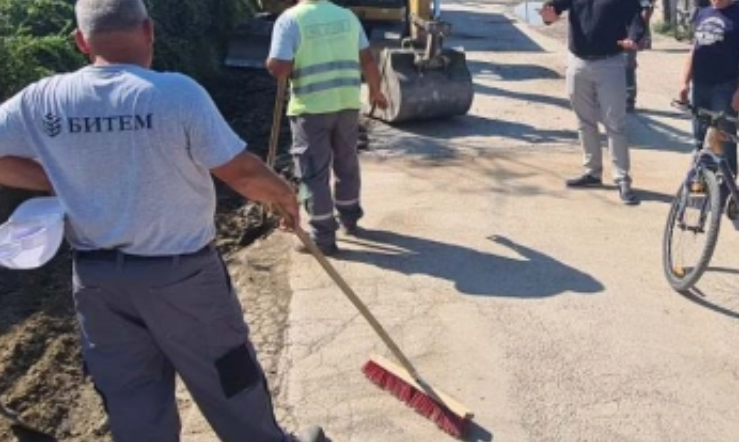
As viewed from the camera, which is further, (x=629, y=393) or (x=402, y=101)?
(x=402, y=101)

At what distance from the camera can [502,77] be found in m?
12.3

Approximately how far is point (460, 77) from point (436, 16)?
790mm

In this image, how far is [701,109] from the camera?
5190mm

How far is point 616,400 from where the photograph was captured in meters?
3.66

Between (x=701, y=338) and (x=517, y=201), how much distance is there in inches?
90.3

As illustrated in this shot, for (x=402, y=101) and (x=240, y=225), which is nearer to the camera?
(x=240, y=225)

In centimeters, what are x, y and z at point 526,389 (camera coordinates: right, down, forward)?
(71, 75, 374)

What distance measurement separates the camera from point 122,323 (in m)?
2.76

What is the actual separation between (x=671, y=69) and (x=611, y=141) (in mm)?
8000

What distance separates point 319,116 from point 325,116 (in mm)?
42

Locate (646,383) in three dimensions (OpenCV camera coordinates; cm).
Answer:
(128, 74, 379)

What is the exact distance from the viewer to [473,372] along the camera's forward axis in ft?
12.7

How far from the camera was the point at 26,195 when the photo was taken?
20.7ft

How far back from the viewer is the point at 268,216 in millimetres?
6076

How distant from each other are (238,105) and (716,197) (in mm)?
6754

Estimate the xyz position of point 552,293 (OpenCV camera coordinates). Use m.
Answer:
(1.06, 0.41, 4.70)

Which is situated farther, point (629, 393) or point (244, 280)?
point (244, 280)

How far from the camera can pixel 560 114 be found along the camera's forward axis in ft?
31.5

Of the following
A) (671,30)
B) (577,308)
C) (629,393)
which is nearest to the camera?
(629,393)

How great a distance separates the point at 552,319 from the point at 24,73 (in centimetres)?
408

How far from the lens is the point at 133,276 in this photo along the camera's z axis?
265cm

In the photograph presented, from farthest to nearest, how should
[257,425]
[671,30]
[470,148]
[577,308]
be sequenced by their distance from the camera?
1. [671,30]
2. [470,148]
3. [577,308]
4. [257,425]
